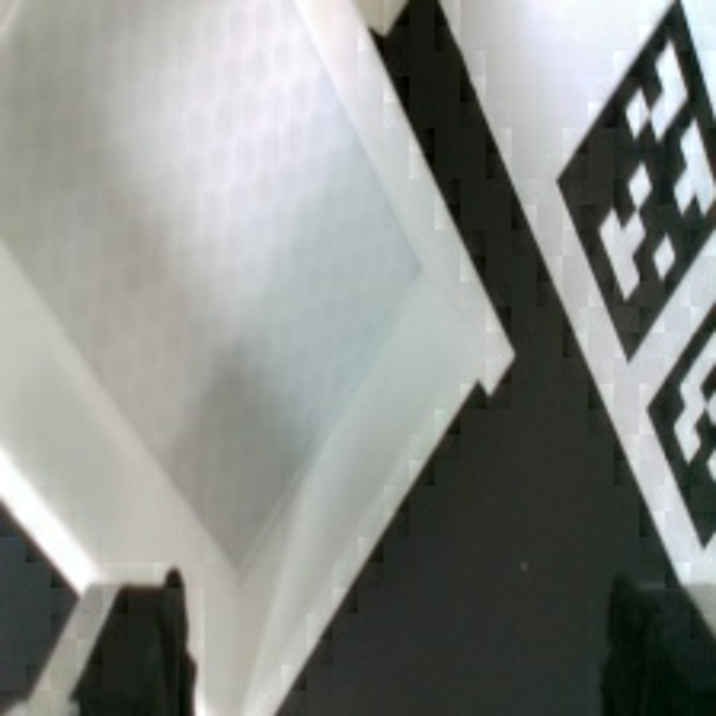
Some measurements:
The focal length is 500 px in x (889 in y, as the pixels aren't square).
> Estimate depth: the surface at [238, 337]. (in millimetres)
144 millimetres
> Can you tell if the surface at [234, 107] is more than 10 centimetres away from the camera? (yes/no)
Yes
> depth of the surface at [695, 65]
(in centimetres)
16.1 centimetres
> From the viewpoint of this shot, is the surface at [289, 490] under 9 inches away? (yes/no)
Yes
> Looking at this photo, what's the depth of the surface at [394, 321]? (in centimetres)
15.3 centimetres
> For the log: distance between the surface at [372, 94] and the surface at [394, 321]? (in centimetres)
5.8 centimetres
